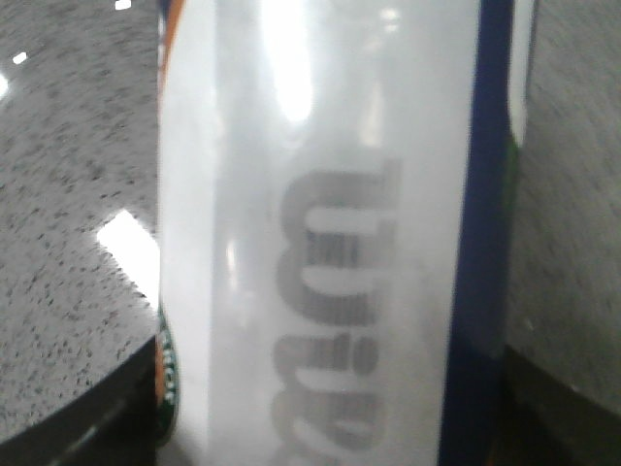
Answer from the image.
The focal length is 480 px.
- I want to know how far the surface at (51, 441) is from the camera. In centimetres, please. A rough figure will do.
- 6 centimetres
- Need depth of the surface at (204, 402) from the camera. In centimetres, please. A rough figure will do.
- 7 centimetres
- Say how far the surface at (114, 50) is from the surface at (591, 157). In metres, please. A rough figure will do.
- 0.24 metres
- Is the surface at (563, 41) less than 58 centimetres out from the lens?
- yep
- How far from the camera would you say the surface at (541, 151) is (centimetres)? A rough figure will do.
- 23 centimetres
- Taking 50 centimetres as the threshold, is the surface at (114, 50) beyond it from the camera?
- nope
